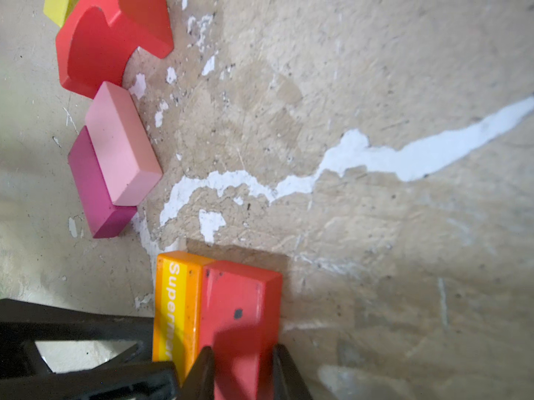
The fingertips would draw level with the yellow brick @ (179,265) after a forward move of 1.0 in.
To line up with the matte pink brick @ (130,167), the gripper must shift left.
Along the gripper's pointing direction, the matte pink brick @ (130,167) lies ahead of the fingertips by 2.5 in.
To line up with the yellow brick @ (179,265), the gripper must shift left.
The up/down offset of the yellow brick @ (179,265) from the tool axis, in the end effector's frame, is 0.9 in up.
In the camera picture, the vertical way to aim at the matte pink brick @ (130,167) is up.
